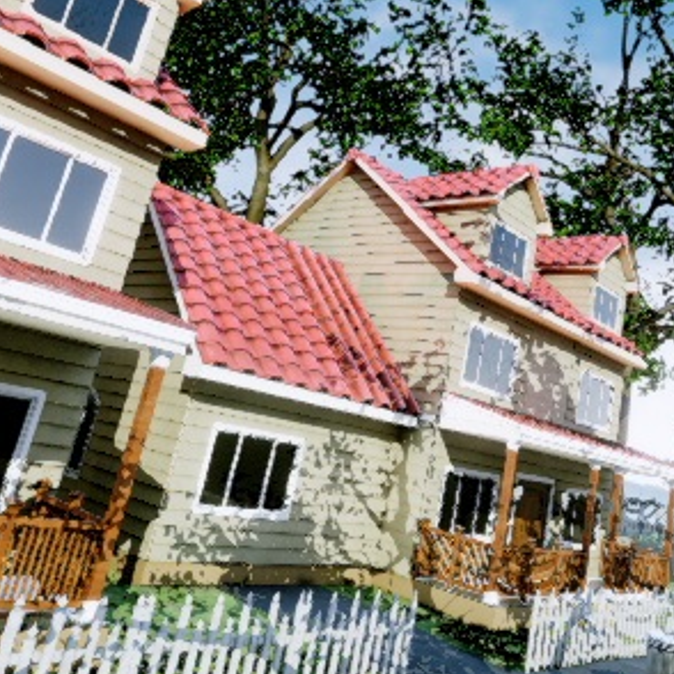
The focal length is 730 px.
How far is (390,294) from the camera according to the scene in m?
16.7

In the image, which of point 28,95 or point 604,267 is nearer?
point 28,95

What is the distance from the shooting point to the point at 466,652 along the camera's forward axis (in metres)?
11.6

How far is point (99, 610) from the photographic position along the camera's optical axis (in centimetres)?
670

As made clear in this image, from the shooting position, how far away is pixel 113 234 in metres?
10.1

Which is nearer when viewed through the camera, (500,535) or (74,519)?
(74,519)

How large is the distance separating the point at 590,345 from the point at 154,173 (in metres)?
12.5

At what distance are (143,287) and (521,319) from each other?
27.2 ft

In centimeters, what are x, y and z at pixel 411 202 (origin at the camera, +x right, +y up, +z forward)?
(176, 314, 1662)

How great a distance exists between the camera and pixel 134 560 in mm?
12147

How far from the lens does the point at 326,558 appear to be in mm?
14333

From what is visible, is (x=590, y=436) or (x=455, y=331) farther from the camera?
(x=590, y=436)

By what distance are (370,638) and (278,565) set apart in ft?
16.1

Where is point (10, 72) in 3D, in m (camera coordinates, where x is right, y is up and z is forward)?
(-3.91, 3.25, 9.09)

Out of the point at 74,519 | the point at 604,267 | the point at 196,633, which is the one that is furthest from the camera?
the point at 604,267

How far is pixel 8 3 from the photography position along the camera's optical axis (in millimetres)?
8969

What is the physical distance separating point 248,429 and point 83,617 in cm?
493

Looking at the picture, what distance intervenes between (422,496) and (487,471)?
2.10 m

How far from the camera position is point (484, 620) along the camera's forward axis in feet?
43.3

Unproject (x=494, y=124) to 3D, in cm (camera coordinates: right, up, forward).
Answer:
(947, 1276, 4190)

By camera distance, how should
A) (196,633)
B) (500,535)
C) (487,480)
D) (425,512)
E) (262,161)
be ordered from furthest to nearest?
(262,161), (487,480), (425,512), (500,535), (196,633)

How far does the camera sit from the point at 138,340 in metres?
8.33

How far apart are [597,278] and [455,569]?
921 centimetres
